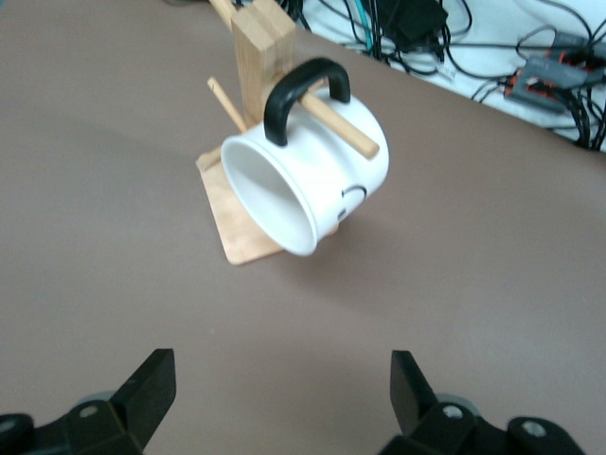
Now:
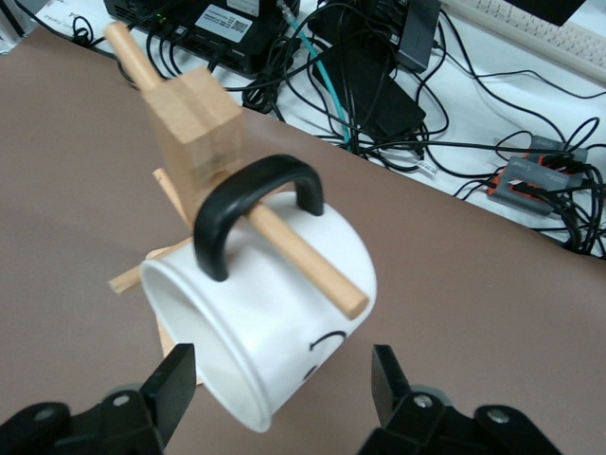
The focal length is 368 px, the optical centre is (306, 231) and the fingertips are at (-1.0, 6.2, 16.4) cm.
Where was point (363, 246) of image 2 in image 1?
[377, 127]
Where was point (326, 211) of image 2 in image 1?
[352, 100]
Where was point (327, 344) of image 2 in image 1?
[353, 196]
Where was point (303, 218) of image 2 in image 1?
[336, 104]
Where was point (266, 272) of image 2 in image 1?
[312, 142]
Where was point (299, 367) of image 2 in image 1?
[335, 207]
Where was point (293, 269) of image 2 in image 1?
[330, 139]
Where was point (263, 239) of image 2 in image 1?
[311, 117]
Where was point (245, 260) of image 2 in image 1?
[298, 134]
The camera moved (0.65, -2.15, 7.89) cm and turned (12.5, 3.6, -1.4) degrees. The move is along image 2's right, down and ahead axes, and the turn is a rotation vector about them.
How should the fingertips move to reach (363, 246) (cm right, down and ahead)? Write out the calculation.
Match in image 1: (377, 127)
Lens distortion: small
Corrected for the turn = (377, 127) rotated by (-12.5, -3.6, 1.4) degrees = (353, 212)
Shift in y = 212 - 246 = -34 px
Pixels from centre = 212 - 231 = -19 px
Depth = (focal length * move down - pixels from centre * move ahead) / shift = (368 * (-2.15) - (-19) * 7.89) / (-34) = (-791.2 - (-149.91)) / (-34) = -641.29 / (-34) = 18.9 cm
Right of the camera = (x - centre x) * depth / focal length = (363 - 306) * 18.9 / 368 = 2.9 cm
Down from the camera = (y - centre y) * depth / focal length = (246 - 231) * 18.9 / 368 = 0.8 cm
From the fingertips = (right, down, depth) - fingertips = (2.9, 0.8, 18.9) - (-1.0, 6.2, 16.4) = (3.9, -5.4, 2.5) cm
Between the fingers? no
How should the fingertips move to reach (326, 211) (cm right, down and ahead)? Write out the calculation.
Match in image 1: (352, 100)
Lens distortion: small
Corrected for the turn = (352, 100) rotated by (-12.5, -3.6, 1.4) degrees = (329, 187)
Shift in y = 187 - 211 = -24 px
Pixels from centre = 187 - 231 = -44 px
Depth = (focal length * move down - pixels from centre * move ahead) / shift = (368 * (-2.15) - (-44) * 7.89) / (-24) = (-791.2 - (-347.16)) / (-24) = -444.04 / (-24) = 18.5 cm
Right of the camera = (x - centre x) * depth / focal length = (326 - 306) * 18.5 / 368 = 1.0 cm
Down from the camera = (y - centre y) * depth / focal length = (211 - 231) * 18.5 / 368 = -1.0 cm
From the fingertips = (right, down, depth) - fingertips = (1.0, -1.0, 18.5) - (-1.0, 6.2, 16.4) = (2.0, -7.2, 2.1) cm
Between the fingers? no
